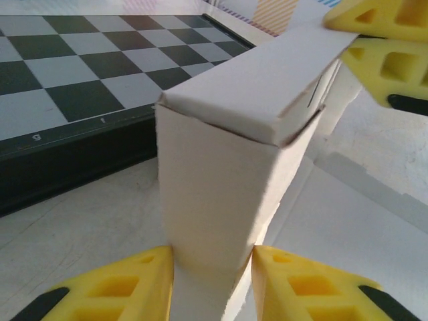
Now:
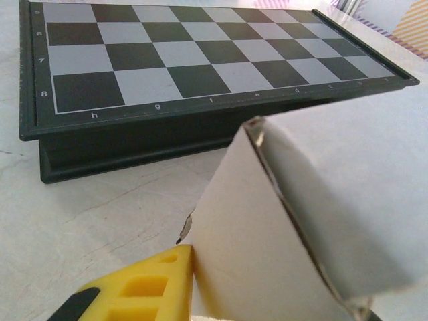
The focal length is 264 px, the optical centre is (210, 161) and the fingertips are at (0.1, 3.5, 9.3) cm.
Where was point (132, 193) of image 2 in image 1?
[39, 223]
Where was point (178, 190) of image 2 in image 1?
[93, 204]
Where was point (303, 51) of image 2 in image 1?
[198, 57]
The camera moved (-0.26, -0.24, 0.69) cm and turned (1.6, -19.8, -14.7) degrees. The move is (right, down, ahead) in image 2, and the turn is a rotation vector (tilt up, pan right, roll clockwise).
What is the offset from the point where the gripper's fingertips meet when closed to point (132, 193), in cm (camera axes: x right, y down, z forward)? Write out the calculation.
Match in image 1: (39, 223)
Lens distortion: small
Without the rotation = (39, 223) rotated by (-1.6, 19.8, 14.7) degrees = (138, 193)
Disparity in x = 138 - 132 = 6 px, too small to triangulate
Depth ≈ 17.4 cm
Right of the camera = (x - centre x) × depth / focal length = (132 - 210) × 17.4 / 264 = -5.1 cm
Down from the camera = (y - centre y) × depth / focal length = (193 - 161) × 17.4 / 264 = 2.1 cm
From the fingertips = (right, down, depth) - fingertips = (-5.1, 2.1, 17.4) - (0.1, 3.5, 9.3) = (-5.2, -1.4, 8.1) cm
Would the fingertips close on that exact spot? no
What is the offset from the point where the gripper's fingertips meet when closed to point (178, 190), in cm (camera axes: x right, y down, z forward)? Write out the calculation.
Match in image 1: (93, 204)
Lens distortion: small
Without the rotation = (93, 204) rotated by (-1.6, 19.8, 14.7) degrees = (183, 190)
Disparity in x = 183 - 178 = 5 px, too small to triangulate
Depth ≈ 18.2 cm
Right of the camera = (x - centre x) × depth / focal length = (178 - 210) × 18.2 / 264 = -2.2 cm
Down from the camera = (y - centre y) × depth / focal length = (190 - 161) × 18.2 / 264 = 2.0 cm
From the fingertips = (right, down, depth) - fingertips = (-2.2, 2.0, 18.2) - (0.1, 3.5, 9.3) = (-2.3, -1.5, 8.9) cm
Would the fingertips close on that exact spot? no
